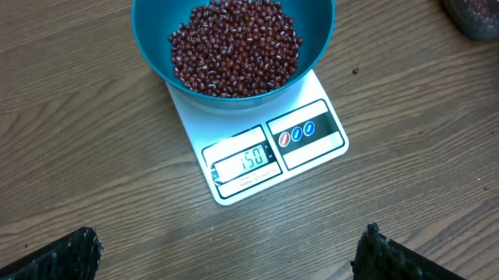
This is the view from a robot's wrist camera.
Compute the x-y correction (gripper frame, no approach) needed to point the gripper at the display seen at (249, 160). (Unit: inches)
0.7 right, 2.4 down
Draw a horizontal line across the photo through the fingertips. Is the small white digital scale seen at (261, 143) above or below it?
above
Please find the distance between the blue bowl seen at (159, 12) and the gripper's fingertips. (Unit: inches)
9.5
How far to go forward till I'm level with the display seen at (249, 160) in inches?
6.9
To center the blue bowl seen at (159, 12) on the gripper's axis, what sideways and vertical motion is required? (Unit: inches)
2.7 left, 2.9 up
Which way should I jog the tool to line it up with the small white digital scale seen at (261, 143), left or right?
right
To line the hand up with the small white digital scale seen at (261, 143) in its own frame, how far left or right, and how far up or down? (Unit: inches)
1.2 right, 1.9 down
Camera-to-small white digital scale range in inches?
11.1
